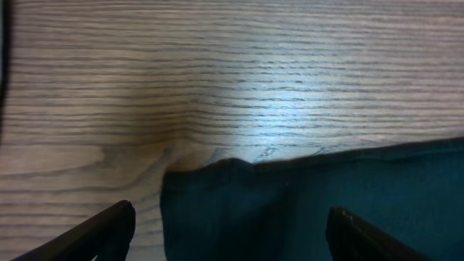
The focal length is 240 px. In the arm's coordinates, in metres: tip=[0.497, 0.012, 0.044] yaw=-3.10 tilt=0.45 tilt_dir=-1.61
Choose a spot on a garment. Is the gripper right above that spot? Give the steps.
Garment: pixel (245, 209)
Spot straight below the gripper: (227, 185)
Gap right in the picture ~ 0.010 m
Gap up in the picture ~ -0.015 m
Picture right, in the arm's axes = (cos(yaw), sin(yaw)) = (cos(-3.10), sin(-3.10)) = (-0.999, -0.042)
Picture up, in the arm's axes = (-sin(yaw), cos(yaw)) = (0.042, -0.999)
Move = gap right * picture right + gap up * picture up = 0.010 * (-0.999, -0.042) + (-0.015) * (0.042, -0.999) = (-0.011, 0.015) m
New position = tip + move = (0.497, 0.012) + (-0.011, 0.015) = (0.486, 0.027) m
Length of the move = sqrt((-0.011)**2 + 0.015**2) = 0.019 m
Lined up (within 0.02 m)? 0.019 < 0.02, so yes
